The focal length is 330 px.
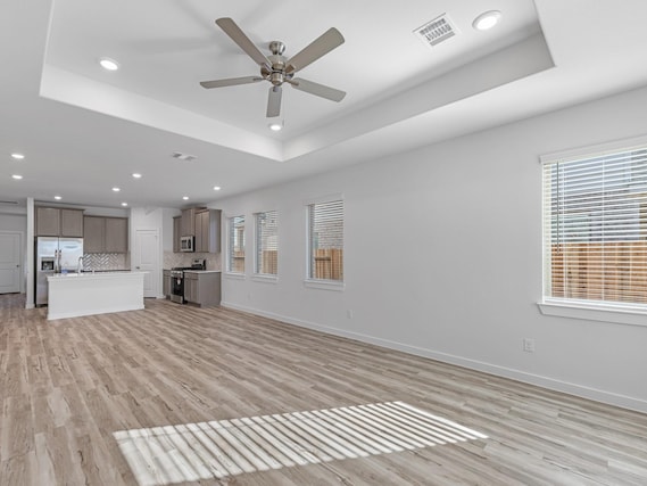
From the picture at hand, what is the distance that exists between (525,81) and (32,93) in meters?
4.06

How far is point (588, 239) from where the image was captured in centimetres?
317

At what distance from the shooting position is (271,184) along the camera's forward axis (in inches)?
255

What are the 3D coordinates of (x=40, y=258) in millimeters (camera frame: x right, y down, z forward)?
(-7046, 395, 7869)

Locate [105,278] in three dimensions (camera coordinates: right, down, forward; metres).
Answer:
(-4.81, 0.77, 7.02)

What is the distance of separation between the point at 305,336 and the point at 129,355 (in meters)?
2.44

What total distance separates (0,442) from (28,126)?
3006 millimetres

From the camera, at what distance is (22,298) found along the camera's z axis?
9243 millimetres

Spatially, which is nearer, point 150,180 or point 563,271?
point 563,271

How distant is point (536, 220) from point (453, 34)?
194 cm

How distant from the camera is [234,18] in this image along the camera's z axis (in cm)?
230

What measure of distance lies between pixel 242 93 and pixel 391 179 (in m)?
2.26

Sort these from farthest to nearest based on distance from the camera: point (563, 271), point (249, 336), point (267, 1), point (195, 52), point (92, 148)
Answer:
point (249, 336) → point (92, 148) → point (563, 271) → point (195, 52) → point (267, 1)

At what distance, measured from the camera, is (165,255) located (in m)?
9.56

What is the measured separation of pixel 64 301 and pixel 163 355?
4.02 meters

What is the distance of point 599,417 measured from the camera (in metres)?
2.73

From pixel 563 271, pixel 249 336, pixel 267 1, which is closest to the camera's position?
pixel 267 1

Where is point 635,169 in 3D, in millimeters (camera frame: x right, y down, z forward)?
(2672, -636, 2956)

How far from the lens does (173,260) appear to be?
9.69 m

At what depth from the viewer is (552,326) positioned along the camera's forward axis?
3274 mm

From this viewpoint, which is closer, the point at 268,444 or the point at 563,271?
the point at 268,444

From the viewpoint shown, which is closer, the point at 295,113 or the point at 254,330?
the point at 295,113

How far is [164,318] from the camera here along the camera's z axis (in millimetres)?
6563
